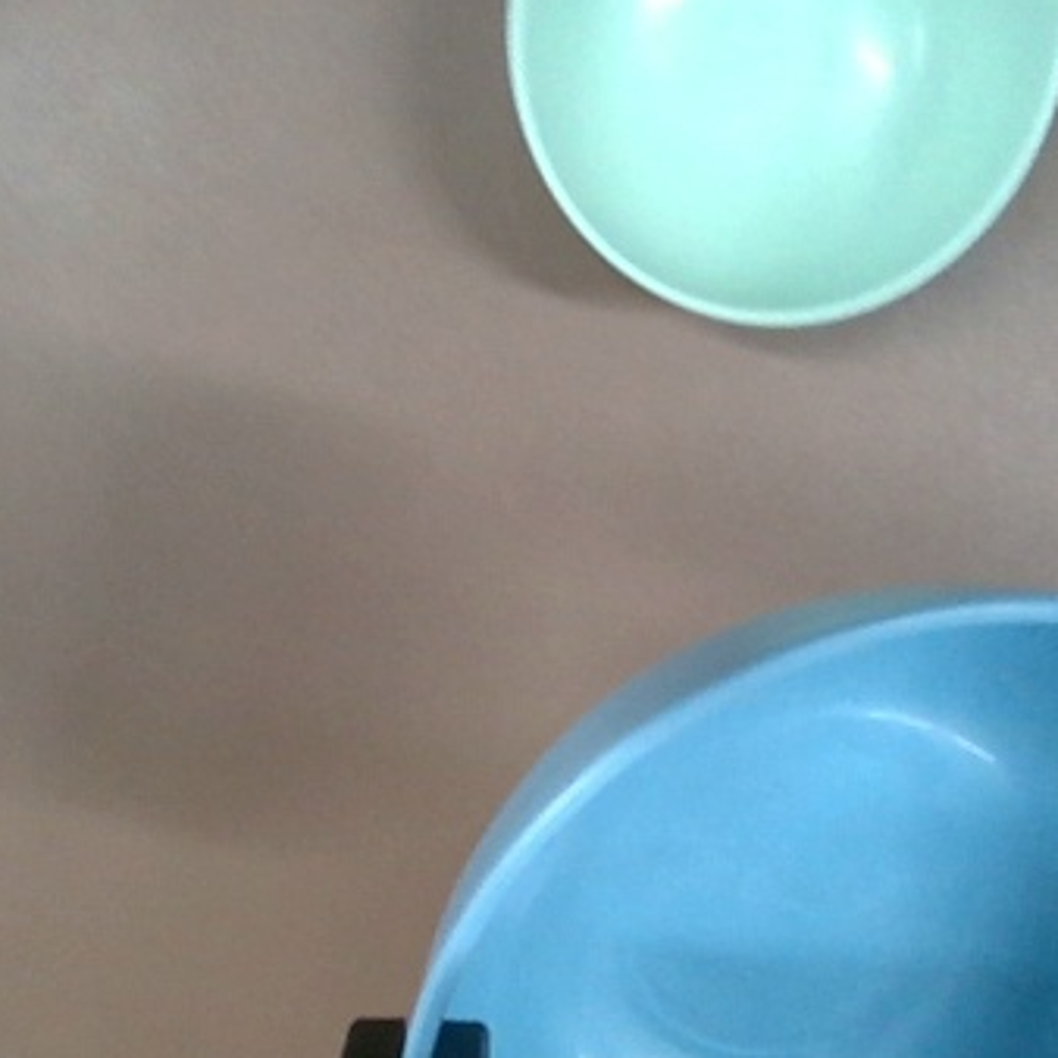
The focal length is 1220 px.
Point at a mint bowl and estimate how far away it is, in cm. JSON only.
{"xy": [787, 101], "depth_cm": 33.1}
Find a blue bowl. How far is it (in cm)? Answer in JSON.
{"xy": [953, 975], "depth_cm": 19.1}
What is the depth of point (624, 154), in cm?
32.7
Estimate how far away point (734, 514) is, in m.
0.374
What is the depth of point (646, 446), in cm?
36.8
